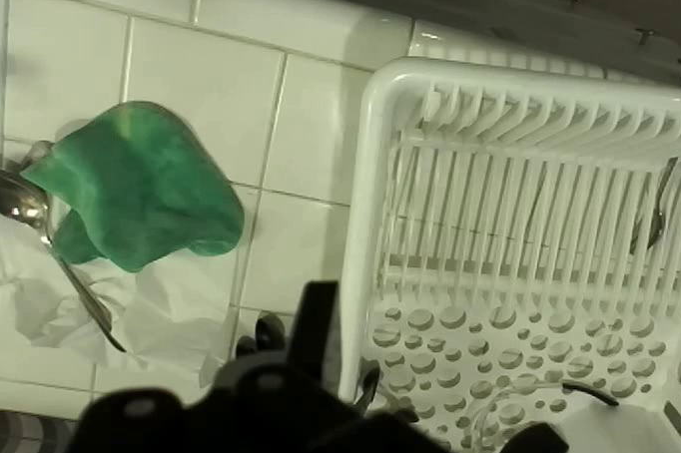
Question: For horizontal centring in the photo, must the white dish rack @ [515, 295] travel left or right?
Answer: left

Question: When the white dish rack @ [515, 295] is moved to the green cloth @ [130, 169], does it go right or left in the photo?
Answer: left

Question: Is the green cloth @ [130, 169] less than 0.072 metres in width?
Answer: No

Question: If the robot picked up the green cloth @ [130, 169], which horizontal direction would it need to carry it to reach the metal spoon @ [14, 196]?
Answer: left

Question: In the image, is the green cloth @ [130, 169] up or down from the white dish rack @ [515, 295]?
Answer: up

